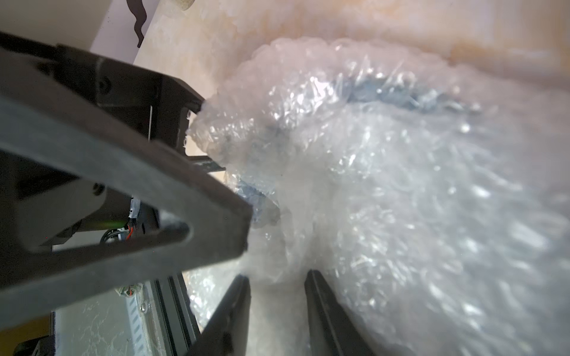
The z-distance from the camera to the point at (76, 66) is 8cm.
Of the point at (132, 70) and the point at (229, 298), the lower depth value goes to the point at (229, 298).
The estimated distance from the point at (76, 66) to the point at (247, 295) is 12cm.
